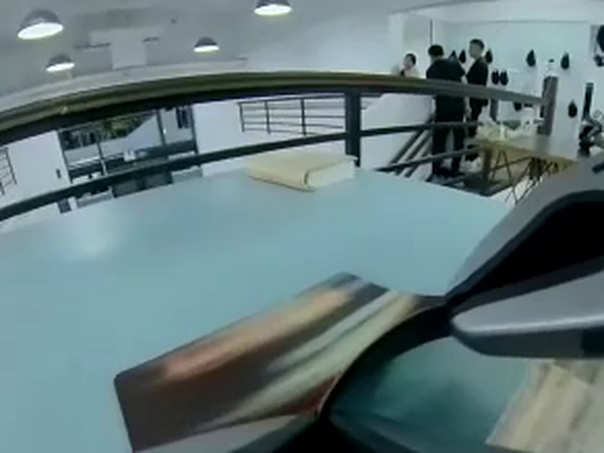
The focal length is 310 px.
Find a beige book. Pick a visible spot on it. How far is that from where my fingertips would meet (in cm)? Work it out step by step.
Where the fingertips would meet: pixel (336, 401), depth ≈ 11.0 cm
Beige book: pixel (307, 170), depth ≈ 58.9 cm
Ahead = object depth - fingertip depth = 58.9 - 11.0 = 47.9 cm
Right of the fingertips ≈ -2.4 cm
Down from the fingertips ≈ -22.2 cm
Distance = √(ahead² + right² + down²) = √(47.9² + (-2.4)² + (-22.2)²) = 52.8 cm
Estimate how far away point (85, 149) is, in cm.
572.3
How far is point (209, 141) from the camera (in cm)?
670.2
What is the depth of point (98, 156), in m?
5.910
